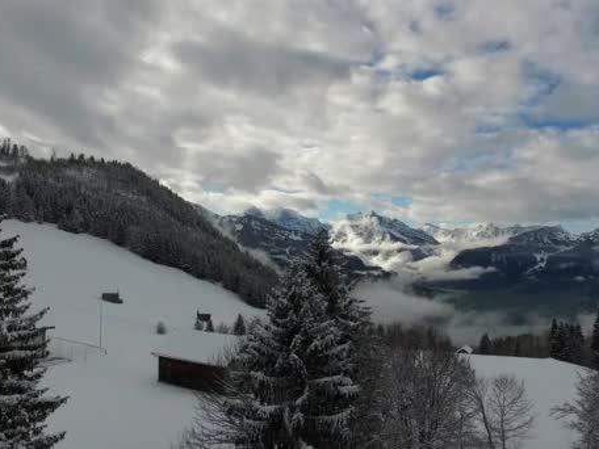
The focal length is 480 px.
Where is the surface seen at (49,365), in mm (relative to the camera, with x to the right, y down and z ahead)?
(-25840, 14668, 51155)

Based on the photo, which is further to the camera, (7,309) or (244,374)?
(244,374)

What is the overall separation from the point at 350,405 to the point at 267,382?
373cm

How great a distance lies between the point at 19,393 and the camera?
13696mm

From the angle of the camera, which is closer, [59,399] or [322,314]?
[59,399]

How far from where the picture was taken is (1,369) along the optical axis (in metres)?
12.9

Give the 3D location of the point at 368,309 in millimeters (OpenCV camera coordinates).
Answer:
(3350, 4099, 22850)

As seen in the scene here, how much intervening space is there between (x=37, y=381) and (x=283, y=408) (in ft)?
25.7

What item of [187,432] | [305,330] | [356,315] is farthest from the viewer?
[187,432]

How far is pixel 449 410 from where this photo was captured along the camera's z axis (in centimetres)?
2790

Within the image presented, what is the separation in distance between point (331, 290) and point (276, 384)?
530 centimetres

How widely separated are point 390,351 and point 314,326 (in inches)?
506

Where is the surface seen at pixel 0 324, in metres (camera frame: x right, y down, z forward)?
(-7.73, 2.61, 12.88)

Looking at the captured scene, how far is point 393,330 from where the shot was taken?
4332 cm

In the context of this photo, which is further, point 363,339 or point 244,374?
point 363,339

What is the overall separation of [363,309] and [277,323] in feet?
19.4

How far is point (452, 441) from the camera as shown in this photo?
1081 inches

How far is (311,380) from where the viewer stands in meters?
17.9

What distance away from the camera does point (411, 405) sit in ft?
88.3

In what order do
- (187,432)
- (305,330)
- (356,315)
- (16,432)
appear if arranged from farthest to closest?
(187,432)
(356,315)
(305,330)
(16,432)

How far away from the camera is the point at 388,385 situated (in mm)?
25529

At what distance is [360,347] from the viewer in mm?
22050

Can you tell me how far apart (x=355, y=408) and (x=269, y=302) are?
545 centimetres
